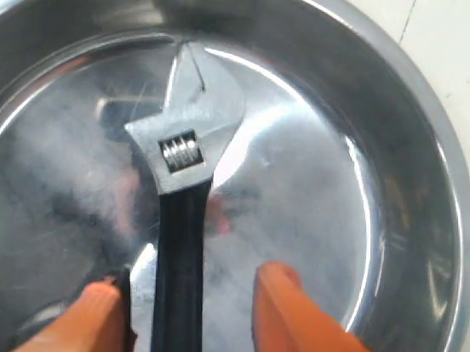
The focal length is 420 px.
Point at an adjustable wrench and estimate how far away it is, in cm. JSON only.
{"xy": [180, 161], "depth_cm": 17.6}
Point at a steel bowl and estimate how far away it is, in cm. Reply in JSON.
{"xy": [427, 168], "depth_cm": 16.0}
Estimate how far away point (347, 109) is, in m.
0.173
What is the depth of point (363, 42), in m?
0.148
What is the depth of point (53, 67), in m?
0.170
